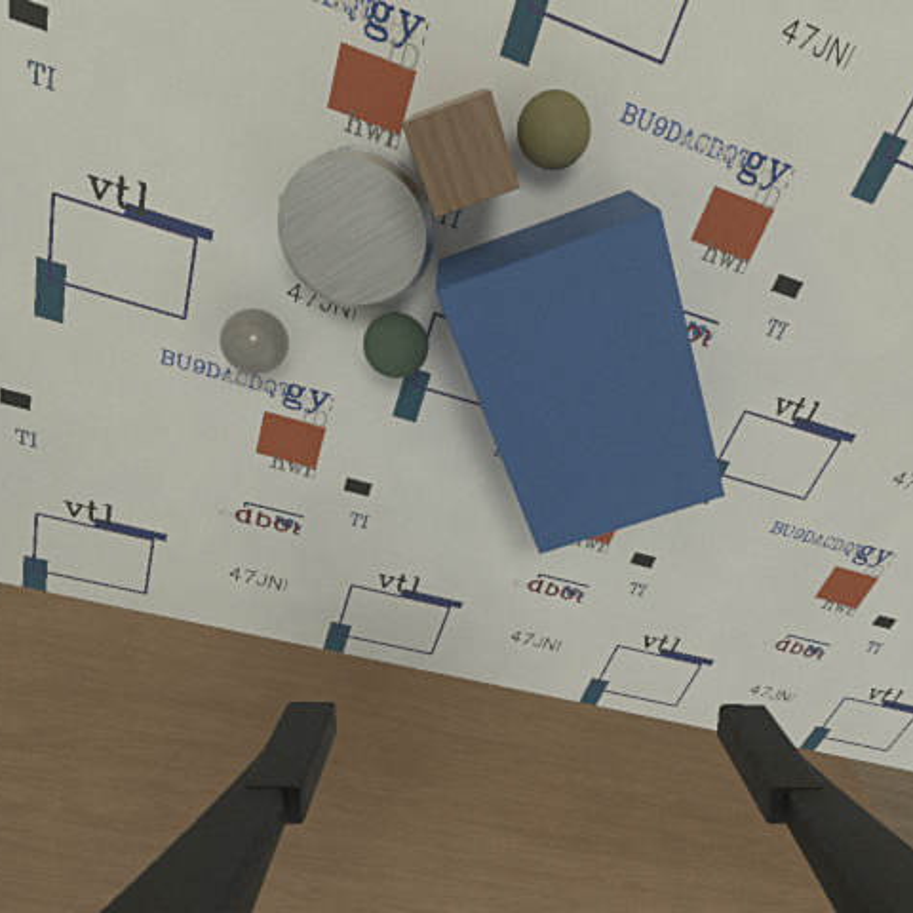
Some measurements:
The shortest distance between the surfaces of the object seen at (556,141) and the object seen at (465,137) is 0.9 centimeters.
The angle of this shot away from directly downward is 28 deg.
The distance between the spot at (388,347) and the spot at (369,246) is 5.7 centimeters.
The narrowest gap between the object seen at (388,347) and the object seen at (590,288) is 2.1 centimeters.
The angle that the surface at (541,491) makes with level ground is 0 deg.
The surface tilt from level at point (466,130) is 0 deg.
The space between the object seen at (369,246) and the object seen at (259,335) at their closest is 3.2 centimeters.
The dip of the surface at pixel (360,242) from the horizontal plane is 0 deg.
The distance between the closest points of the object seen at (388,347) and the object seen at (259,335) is 4.5 centimeters.
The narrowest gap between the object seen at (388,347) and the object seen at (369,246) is 0.8 centimeters.
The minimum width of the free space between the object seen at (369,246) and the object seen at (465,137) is 0.7 centimeters.
